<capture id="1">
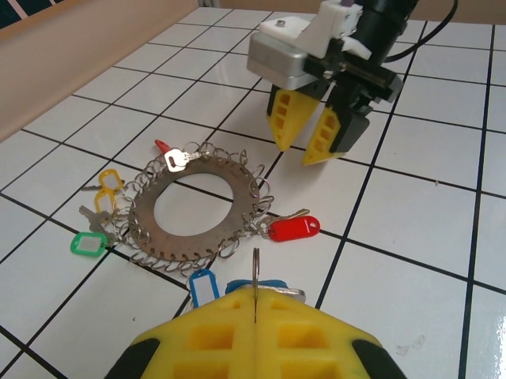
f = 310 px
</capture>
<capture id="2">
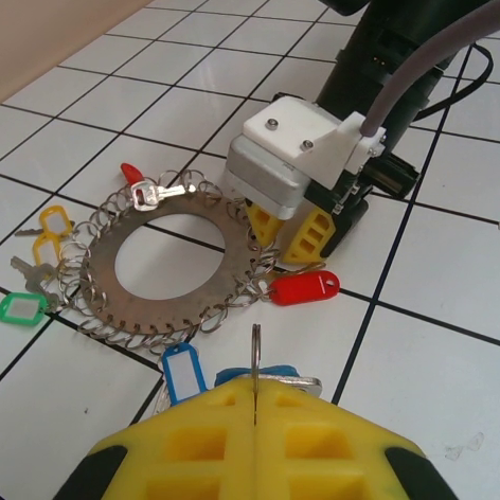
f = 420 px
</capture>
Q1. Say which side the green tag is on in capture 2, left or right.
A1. left

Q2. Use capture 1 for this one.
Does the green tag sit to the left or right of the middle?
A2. left

